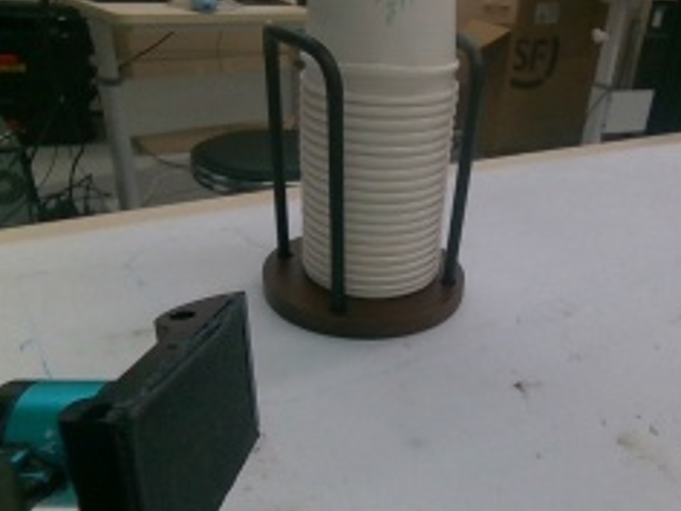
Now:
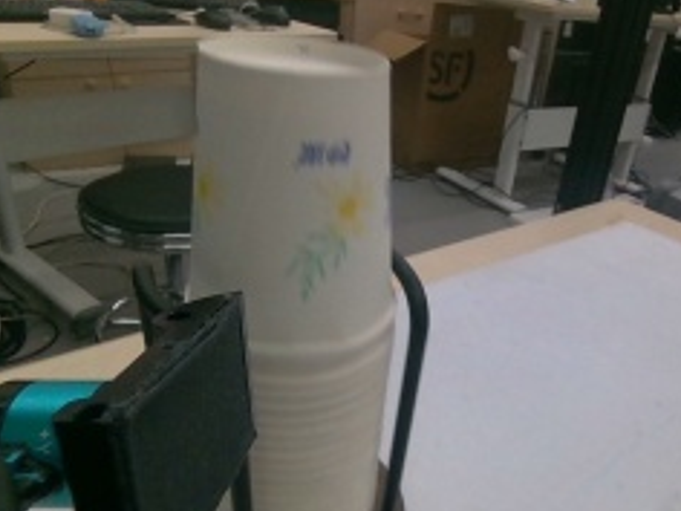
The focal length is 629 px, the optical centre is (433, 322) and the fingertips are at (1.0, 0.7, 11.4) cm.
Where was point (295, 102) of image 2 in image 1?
out of view
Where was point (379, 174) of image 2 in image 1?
out of view
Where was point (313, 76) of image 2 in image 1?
out of view
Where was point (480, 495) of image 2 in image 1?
[530, 283]
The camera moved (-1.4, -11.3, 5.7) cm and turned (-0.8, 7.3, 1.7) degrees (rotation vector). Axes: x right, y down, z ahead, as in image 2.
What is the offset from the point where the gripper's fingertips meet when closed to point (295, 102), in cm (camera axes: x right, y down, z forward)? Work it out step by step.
Match in image 1: out of view, so can't triangulate
Estimated depth ≈ 16.0 cm
Right of the camera = (x − centre x) × depth / focal length = (295 − 433) × 16.0 / 629 = -3.5 cm
Down from the camera = (y − centre y) × depth / focal length = (102 − 322) × 16.0 / 629 = -5.6 cm
Offset = (right, down, depth) − fingertips = (-3.5, -5.6, 16.0) − (1.0, 0.7, 11.4) = (-4.5, -6.3, 4.6) cm
Is that point where the fingertips would close? no
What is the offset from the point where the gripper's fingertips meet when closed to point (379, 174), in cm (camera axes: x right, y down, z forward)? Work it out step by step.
Match in image 1: out of view, so can't triangulate
Estimated depth ≈ 18.7 cm
Right of the camera = (x − centre x) × depth / focal length = (379 − 433) × 18.7 / 629 = -1.6 cm
Down from the camera = (y − centre y) × depth / focal length = (174 − 322) × 18.7 / 629 = -4.4 cm
Offset = (right, down, depth) − fingertips = (-1.6, -4.4, 18.7) − (1.0, 0.7, 11.4) = (-2.6, -5.1, 7.3) cm
Is that point where the fingertips would close? no
